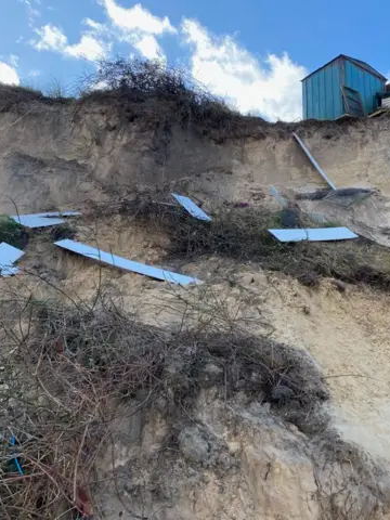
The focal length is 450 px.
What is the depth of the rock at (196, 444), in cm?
319.7
